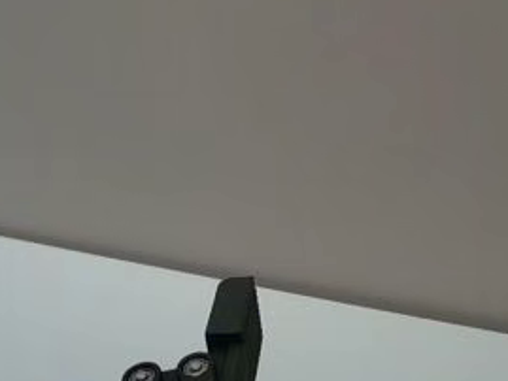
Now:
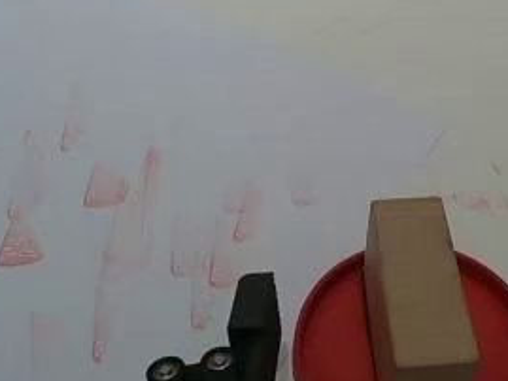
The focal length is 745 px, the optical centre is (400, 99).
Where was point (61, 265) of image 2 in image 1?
out of view
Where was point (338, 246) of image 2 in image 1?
out of view
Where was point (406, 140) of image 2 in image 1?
out of view
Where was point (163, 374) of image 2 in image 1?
on the gripper
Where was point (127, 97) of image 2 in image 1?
out of view
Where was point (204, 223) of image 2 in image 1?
out of view
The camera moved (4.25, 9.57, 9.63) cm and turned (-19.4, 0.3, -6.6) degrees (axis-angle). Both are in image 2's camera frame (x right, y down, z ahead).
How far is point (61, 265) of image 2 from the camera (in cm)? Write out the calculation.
Same point in image 1: out of view, so can't triangulate
Depth ≈ 21.5 cm
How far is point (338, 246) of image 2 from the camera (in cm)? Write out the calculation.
Same point in image 1: out of view, so can't triangulate
Depth ≈ 23.1 cm
